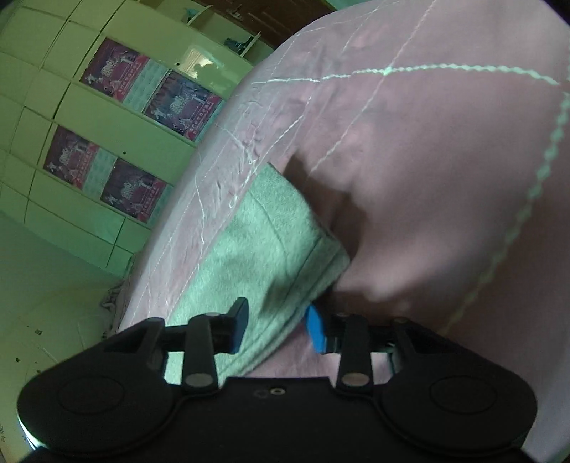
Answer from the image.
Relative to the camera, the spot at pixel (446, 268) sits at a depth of 91 millimeters.
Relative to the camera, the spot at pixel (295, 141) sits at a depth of 262 millimeters.
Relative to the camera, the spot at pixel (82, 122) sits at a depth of 1463 millimeters.
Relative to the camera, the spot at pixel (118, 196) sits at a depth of 1853 millimeters.
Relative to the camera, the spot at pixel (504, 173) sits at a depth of 77 millimeters.
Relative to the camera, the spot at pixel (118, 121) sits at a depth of 1583 millimeters.
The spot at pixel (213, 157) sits 644 millimeters from the camera.
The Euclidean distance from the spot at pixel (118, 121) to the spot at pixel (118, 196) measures 610 millimeters.
